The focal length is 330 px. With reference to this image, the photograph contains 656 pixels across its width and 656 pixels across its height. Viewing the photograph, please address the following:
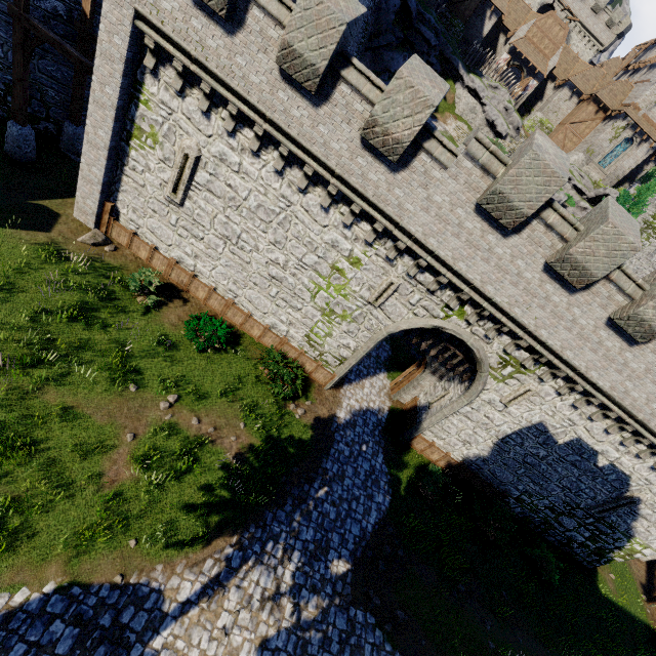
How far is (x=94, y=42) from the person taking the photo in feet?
44.6

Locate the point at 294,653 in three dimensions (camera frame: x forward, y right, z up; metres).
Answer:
(9.05, -0.92, -8.98)

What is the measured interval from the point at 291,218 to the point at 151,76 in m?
6.33

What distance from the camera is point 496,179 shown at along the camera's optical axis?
31.2ft

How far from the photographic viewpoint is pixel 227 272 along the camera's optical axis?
1427 cm

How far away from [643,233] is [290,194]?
34376 millimetres

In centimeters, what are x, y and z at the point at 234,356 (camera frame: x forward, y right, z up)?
(1440, -412, -124)

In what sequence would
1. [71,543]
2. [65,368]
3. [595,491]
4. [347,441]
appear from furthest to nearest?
[595,491]
[347,441]
[65,368]
[71,543]

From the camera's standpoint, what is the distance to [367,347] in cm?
1430

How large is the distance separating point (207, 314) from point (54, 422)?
7019 millimetres

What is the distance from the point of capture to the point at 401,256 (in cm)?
1204

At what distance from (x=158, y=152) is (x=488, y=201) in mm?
11630

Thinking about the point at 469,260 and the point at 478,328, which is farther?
the point at 478,328

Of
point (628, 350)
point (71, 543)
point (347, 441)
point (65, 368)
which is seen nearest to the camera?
point (71, 543)

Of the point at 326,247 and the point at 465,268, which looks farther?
the point at 326,247

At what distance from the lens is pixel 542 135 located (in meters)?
9.22

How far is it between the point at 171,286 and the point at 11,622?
37.3 ft

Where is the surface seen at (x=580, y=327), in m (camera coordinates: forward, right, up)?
(11.36, 8.75, 0.02)

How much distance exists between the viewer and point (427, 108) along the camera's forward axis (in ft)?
28.6

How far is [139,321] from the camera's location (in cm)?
1284

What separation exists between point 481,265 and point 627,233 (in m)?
3.79

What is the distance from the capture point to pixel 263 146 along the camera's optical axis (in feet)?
36.7
